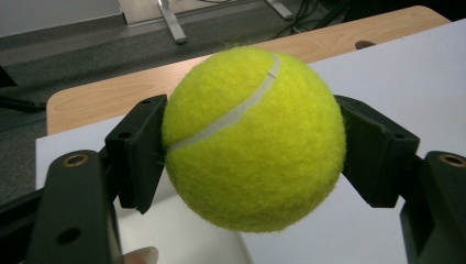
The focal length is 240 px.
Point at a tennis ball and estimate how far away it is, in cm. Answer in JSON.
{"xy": [253, 129], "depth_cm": 7.3}
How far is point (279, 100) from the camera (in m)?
0.07
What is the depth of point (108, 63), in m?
1.37
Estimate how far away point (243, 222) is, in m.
0.08
